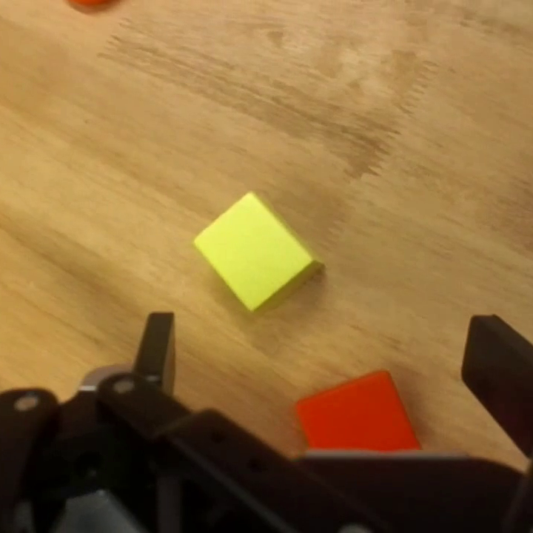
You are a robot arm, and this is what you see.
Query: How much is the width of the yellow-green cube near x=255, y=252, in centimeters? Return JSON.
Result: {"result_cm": 2.9}
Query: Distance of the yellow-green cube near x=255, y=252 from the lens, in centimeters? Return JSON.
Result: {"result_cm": 18.9}
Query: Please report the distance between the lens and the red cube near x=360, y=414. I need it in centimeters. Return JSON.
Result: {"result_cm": 17.3}
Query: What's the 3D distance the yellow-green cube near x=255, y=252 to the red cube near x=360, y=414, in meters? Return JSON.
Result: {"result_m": 0.063}
